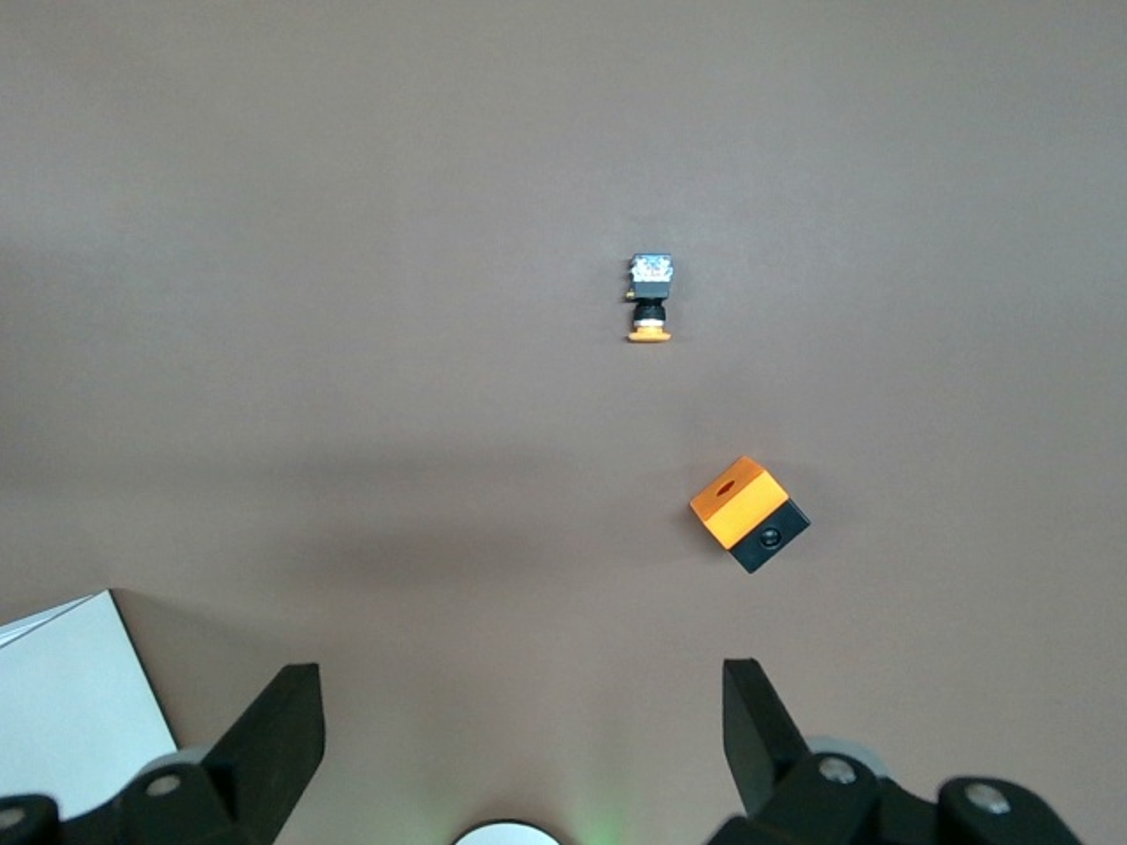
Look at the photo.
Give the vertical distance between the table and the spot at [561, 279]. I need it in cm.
~0.0 centimeters
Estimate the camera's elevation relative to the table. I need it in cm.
~65.2 centimeters
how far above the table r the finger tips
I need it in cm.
~49.9 centimeters
